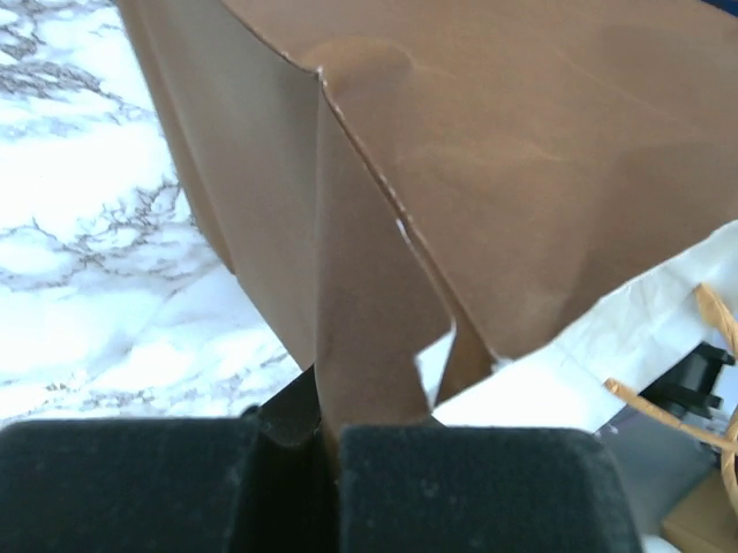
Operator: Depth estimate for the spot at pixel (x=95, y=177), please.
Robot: 30.6 centimeters.
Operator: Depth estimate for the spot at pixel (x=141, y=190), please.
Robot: 32.1 centimeters.
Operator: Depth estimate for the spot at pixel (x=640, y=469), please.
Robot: 69.2 centimeters.
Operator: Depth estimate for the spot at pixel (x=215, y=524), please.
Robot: 3.1 centimeters.
